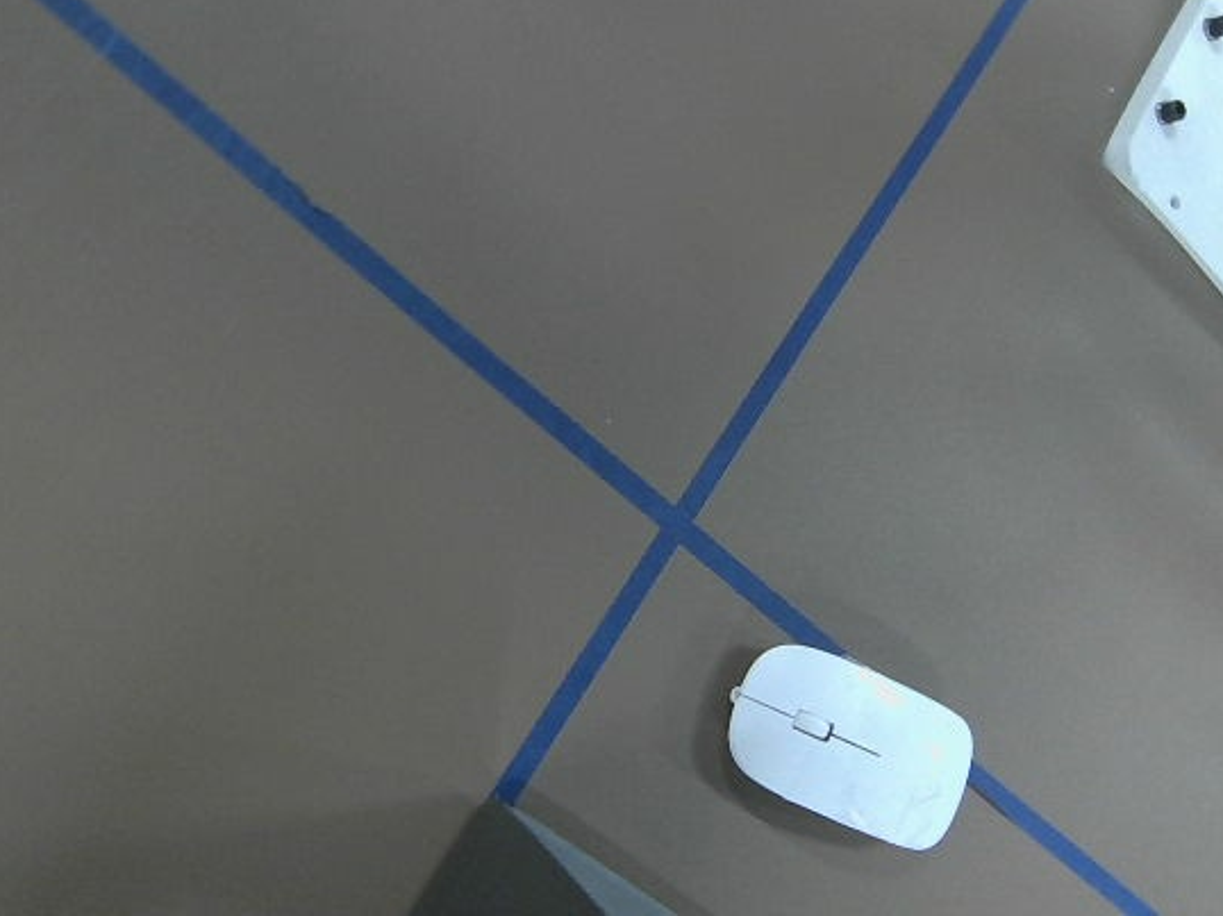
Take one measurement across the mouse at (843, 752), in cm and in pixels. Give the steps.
Physical size ~ 5.8 cm
Edges: (816, 813), (879, 674)
Apparent size = sqrt((879 - 816)**2 + (813 - 674)**2) = 153 px
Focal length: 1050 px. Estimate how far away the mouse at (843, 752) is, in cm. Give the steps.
Distance = focal length * physical size / apparent size = 1050 * 5.8 / 153 = 39.8 cm
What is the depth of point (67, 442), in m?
0.330
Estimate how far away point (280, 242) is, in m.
0.357
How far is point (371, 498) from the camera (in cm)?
36.5
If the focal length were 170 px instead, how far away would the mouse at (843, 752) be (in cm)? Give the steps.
Distance = focal length * physical size / apparent size = 170 * 5.8 / 153 = 6.4 cm
